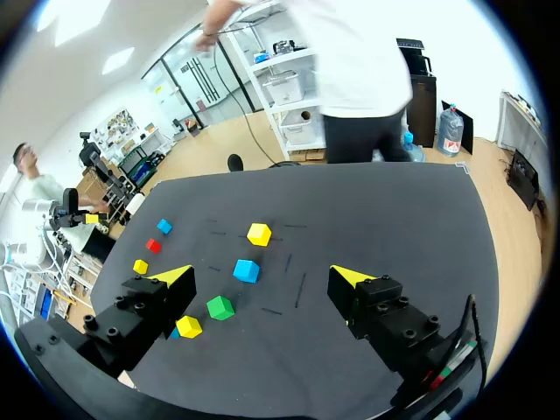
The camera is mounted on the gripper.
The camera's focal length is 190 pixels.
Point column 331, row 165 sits 0.42 m from the camera.
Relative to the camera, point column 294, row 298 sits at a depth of 0.25 m.
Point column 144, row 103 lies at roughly 3.55 m from the camera.
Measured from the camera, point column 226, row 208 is 0.46 m away.
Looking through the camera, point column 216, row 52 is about 2.45 m away.
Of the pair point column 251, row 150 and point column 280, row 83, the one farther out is point column 251, row 150.
